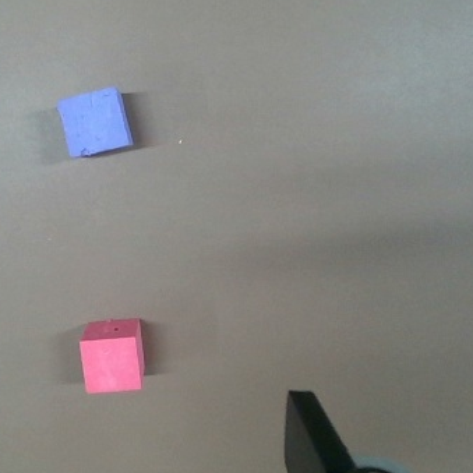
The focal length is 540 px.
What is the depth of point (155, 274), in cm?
61.8
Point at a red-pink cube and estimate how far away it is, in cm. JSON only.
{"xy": [112, 359], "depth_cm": 57.5}
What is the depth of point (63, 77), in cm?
59.1
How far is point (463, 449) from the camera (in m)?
0.636
